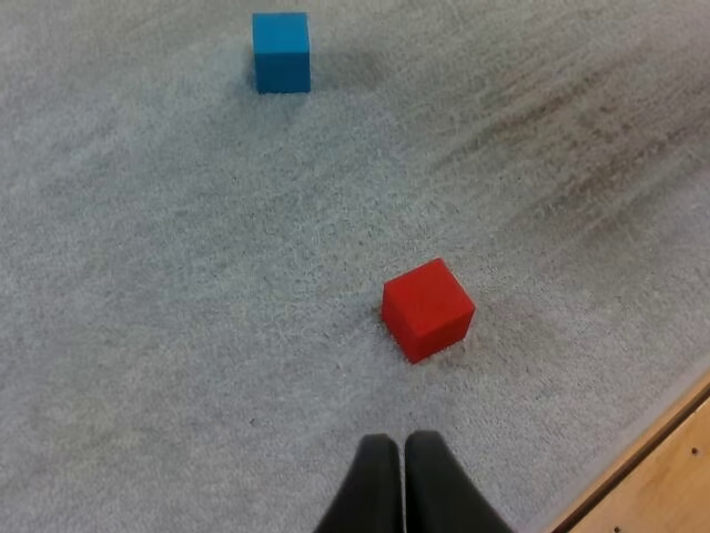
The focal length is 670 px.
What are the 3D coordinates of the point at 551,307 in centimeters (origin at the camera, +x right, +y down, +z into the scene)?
(11.8, 1.8, 43.6)

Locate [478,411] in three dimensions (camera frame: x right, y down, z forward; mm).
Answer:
(65, 78, 400)

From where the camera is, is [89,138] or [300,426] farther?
[89,138]

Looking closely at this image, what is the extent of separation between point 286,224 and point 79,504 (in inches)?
8.22

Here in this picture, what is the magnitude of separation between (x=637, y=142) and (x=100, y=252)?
15.33 inches

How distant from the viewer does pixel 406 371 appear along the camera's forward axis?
1.345 ft

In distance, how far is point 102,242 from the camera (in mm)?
447

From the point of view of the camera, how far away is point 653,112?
522 mm

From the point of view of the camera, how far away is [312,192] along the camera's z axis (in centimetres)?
47.3

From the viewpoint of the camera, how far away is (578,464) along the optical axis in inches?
15.23

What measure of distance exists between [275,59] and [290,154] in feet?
0.23

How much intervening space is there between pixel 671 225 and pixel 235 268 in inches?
11.77

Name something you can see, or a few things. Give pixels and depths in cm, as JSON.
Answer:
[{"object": "red cube", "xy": [427, 311], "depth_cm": 38.6}, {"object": "blue cube", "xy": [280, 50], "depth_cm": 48.4}]

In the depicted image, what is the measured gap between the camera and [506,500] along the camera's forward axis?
376mm

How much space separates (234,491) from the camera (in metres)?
0.37

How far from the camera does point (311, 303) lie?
430 mm

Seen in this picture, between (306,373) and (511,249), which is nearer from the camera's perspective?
(306,373)

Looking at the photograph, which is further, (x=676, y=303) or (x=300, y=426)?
(x=676, y=303)
